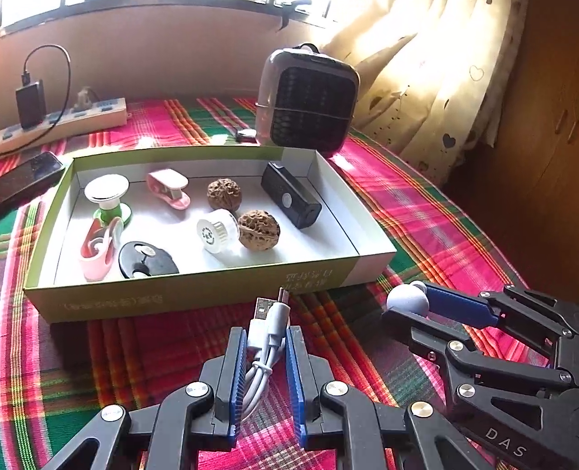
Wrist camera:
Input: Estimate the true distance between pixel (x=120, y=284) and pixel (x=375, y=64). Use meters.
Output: 0.605 meters.
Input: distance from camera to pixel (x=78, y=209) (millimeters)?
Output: 187 millimeters.
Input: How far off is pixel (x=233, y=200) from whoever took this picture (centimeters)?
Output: 21.7 centimeters.
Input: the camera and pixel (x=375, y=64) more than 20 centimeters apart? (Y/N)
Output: Y.
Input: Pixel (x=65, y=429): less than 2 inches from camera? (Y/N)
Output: N.
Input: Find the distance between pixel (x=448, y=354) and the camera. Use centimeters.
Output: 10.2 centimeters.
